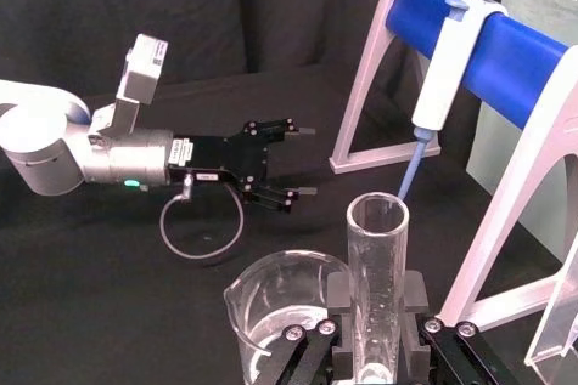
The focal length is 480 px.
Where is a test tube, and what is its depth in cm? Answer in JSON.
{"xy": [379, 216], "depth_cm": 13.9}
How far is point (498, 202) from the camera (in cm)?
38.0
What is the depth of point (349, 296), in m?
0.144
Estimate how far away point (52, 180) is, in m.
0.466
